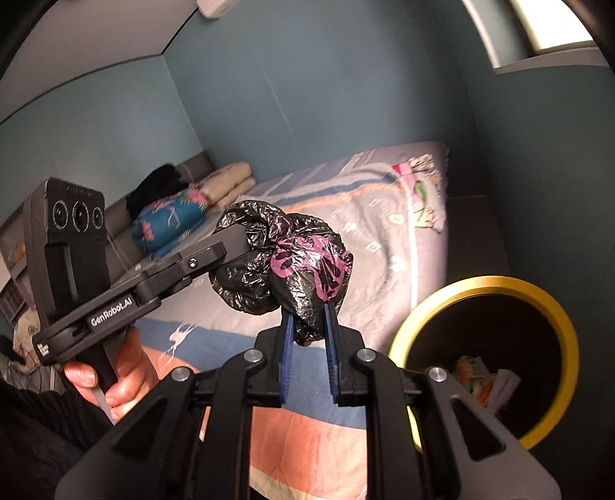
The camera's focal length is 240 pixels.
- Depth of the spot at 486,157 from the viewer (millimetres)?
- 1103 millimeters
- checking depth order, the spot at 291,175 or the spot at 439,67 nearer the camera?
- The spot at 439,67
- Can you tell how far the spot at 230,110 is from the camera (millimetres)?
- 1979 millimeters
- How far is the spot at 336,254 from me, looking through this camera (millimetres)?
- 134 millimeters
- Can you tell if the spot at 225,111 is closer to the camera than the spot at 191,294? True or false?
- False
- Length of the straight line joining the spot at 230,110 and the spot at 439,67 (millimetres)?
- 1913 millimeters
